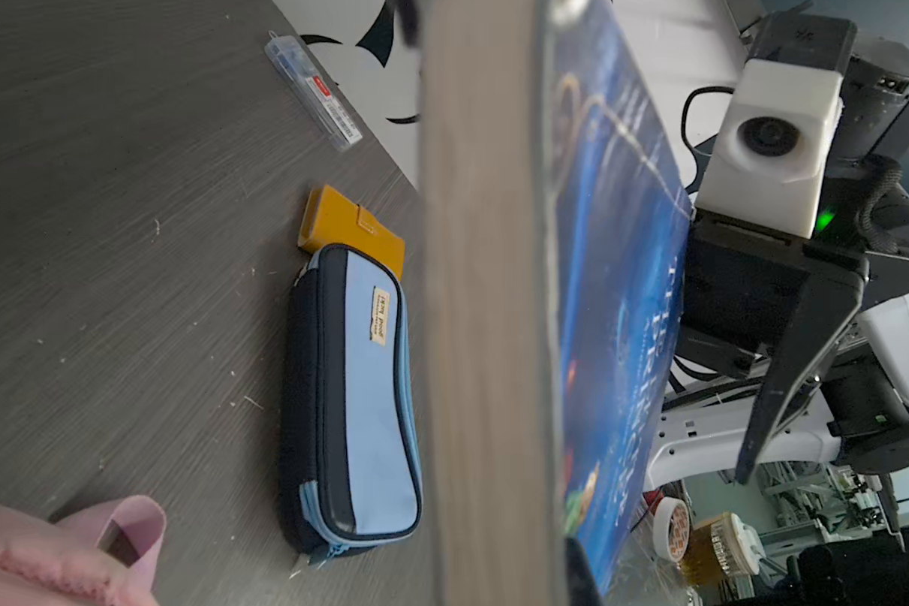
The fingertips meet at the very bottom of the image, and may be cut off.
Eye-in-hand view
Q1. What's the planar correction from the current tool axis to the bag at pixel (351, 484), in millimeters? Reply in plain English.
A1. The alignment correction needed for the bag at pixel (351, 484) in the gripper's own frame is 112 mm left and 186 mm down.

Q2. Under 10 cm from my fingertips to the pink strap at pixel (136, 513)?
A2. no

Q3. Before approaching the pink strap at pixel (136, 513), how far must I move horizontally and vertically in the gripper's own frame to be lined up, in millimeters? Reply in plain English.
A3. The in-plane displacement from the gripper axis to the pink strap at pixel (136, 513) amounts to 203 mm left and 137 mm down.

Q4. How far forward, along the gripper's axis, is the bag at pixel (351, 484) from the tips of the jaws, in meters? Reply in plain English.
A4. Moving straight along its axis, the tool tip reaches the level of the bag at pixel (351, 484) after 0.197 m.

